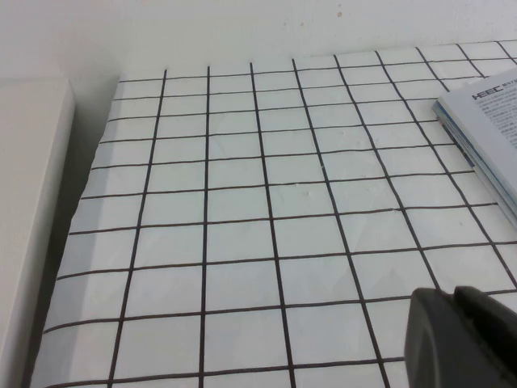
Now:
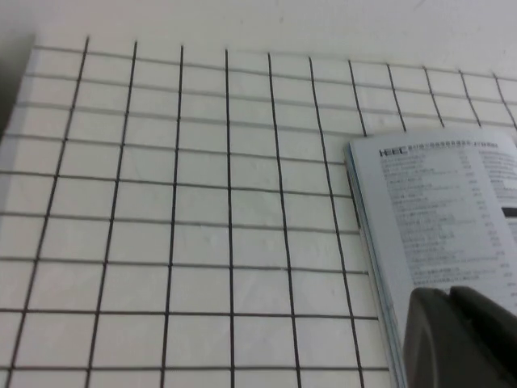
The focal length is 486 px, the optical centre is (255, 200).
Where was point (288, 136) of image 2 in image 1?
[370, 107]
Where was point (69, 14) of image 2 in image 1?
[147, 47]
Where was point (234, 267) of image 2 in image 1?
[340, 214]
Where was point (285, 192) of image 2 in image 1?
[379, 149]
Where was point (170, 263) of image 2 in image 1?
[270, 217]
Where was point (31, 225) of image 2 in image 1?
[131, 202]
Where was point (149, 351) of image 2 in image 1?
[265, 292]
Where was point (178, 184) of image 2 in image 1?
[266, 156]
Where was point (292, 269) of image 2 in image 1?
[406, 209]
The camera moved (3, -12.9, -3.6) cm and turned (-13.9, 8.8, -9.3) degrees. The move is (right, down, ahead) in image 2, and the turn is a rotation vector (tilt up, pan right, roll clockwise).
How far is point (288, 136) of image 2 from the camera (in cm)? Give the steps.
Same point in image 1: (370, 107)
Lens distortion: small
With the camera's turn undone = (370, 107) rotated by (13.9, -8.8, 9.3) degrees = (323, -4)
Parallax in y = -4 - 136 = -140 px
Pixels from centre = -4 - 200 = -204 px
Depth = (focal length * move down - pixels from centre * move ahead) / parallax = (486 * (-12.9) - (-204) * (-3.6)) / (-140) = (-6269.4 - 734.4) / (-140) = -7003.8 / (-140) = 50.0 cm
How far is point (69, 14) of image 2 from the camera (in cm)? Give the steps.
Same point in image 1: (147, 47)
Lens distortion: small
With the camera's turn undone = (147, 47) rotated by (13.9, -8.8, 9.3) degrees = (88, -134)
Parallax in y = -134 - 14 = -148 px
Pixels from centre = -134 - 200 = -334 px
Depth = (focal length * move down - pixels from centre * move ahead) / parallax = (486 * (-12.9) - (-334) * (-3.6)) / (-148) = (-6269.4 - 1202.4) / (-148) = -7471.8 / (-148) = 50.5 cm
